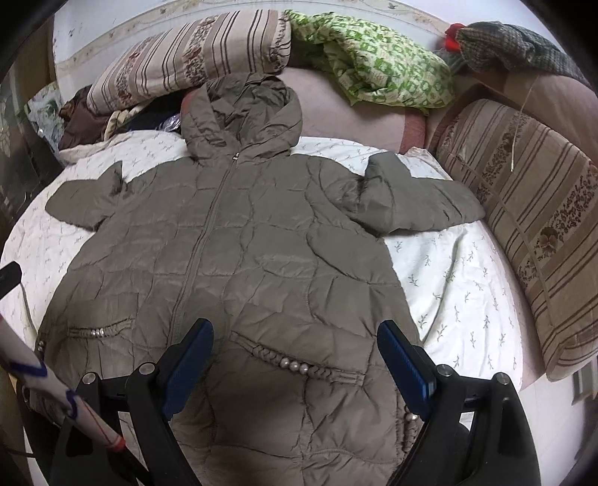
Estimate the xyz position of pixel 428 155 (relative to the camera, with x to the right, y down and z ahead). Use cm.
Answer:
(42.5, -33.2, 59.6)

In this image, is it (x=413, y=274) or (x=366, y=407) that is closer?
(x=366, y=407)

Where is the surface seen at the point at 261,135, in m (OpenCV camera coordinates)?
(-0.074, -0.267, 0.443)

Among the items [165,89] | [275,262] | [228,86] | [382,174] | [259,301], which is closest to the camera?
[259,301]

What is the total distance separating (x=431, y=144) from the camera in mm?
598

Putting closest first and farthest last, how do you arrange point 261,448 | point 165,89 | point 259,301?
point 261,448 → point 259,301 → point 165,89

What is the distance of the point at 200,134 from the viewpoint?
1.369 ft

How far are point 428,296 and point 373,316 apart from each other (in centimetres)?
12.3

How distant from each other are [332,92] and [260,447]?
760 millimetres

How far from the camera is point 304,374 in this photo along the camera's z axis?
0.633 feet

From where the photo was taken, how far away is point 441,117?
52.2 cm

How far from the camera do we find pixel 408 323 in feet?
0.710

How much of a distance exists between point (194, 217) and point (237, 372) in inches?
9.62

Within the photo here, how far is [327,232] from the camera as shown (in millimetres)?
321

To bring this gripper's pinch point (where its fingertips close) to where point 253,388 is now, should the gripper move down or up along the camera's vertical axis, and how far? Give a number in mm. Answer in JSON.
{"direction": "down", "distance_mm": 81}

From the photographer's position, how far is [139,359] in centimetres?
18.3

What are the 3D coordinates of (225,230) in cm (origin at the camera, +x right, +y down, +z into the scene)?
(-10.2, -4.1, 31.9)

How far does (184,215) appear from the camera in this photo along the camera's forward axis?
1.091 feet

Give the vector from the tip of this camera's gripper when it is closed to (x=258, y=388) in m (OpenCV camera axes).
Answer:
(-0.035, 0.081, 0.053)

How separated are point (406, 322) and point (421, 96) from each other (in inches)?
24.43

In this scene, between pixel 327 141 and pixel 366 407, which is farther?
pixel 327 141

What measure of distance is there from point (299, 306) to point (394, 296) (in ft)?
0.352

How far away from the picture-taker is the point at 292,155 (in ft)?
1.508

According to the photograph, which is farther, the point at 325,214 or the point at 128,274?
the point at 325,214

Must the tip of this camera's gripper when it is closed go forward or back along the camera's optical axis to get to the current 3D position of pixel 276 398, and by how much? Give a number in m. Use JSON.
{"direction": "forward", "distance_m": 0.050}

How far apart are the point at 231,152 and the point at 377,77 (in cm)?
40.4

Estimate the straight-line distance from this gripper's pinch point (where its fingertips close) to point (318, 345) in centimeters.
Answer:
9.1
